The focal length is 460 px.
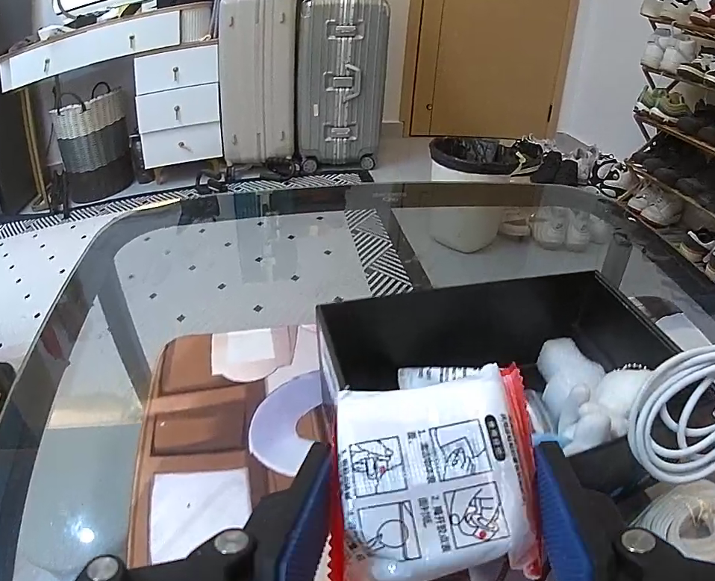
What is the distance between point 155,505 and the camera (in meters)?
0.204

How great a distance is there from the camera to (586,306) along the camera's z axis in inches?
10.39

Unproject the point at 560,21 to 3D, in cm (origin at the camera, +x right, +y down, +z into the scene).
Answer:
(103.0, -152.6, 203.9)

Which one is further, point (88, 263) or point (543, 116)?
point (543, 116)

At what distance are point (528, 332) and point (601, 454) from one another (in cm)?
12.1

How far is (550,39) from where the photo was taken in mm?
2100

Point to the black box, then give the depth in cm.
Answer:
(440,316), 24.2 cm

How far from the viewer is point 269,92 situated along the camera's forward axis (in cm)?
165.5

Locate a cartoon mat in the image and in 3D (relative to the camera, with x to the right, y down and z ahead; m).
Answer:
(201, 510), at (-0.083, 0.107, 0.204)

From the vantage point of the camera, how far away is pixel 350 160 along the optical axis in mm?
1854

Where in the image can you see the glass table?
[201,286]

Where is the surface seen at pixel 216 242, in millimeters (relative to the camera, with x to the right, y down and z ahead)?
(-144, -50, 452)

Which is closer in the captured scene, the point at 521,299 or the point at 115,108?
the point at 521,299

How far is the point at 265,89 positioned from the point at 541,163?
1.213 meters

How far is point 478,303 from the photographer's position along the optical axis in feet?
0.804

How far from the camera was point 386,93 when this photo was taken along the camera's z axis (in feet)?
7.221

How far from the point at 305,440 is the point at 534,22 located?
8.328 feet

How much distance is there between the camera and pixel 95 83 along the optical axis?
1.778 metres

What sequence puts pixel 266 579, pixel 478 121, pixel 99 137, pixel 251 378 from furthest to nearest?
pixel 478 121
pixel 99 137
pixel 251 378
pixel 266 579

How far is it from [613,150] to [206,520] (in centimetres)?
240.3
